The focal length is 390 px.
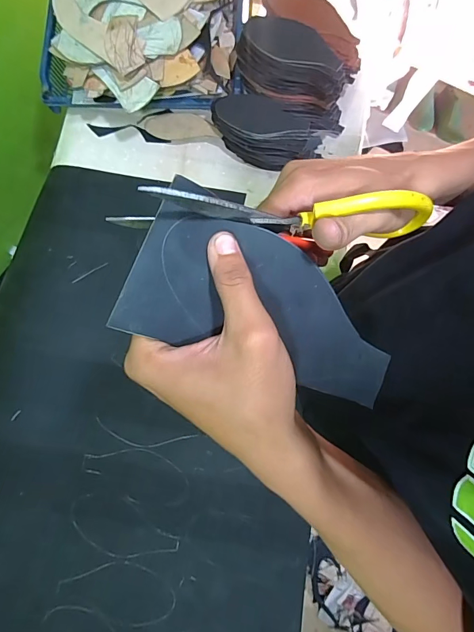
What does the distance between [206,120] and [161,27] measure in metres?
0.176

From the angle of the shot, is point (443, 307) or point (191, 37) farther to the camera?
point (191, 37)

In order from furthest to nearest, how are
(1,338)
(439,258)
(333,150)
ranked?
(333,150) → (1,338) → (439,258)

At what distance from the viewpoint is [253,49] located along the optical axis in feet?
1.952

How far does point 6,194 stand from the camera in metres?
1.217

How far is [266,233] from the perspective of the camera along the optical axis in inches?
9.02

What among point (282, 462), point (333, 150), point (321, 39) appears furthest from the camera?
point (333, 150)

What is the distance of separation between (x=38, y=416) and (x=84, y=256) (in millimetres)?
280

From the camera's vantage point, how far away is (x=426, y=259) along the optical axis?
0.312 meters

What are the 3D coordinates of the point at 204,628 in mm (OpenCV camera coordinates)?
(-47, 448, 628)

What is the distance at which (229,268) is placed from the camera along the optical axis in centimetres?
20.6

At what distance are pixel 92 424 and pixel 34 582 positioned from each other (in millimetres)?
224

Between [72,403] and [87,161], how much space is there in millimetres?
455

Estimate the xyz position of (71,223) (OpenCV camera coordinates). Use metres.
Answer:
(-0.303, -0.180, 0.710)

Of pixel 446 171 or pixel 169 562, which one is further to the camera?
pixel 169 562

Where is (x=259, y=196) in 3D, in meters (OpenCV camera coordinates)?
(0.044, -0.241, 0.743)

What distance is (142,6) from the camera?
2.060ft

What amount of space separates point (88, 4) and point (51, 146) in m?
0.717

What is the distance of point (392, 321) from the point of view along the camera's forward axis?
328mm

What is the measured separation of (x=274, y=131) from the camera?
663 mm

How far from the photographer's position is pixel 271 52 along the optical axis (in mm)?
585

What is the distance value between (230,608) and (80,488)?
287 millimetres

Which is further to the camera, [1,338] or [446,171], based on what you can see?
[1,338]
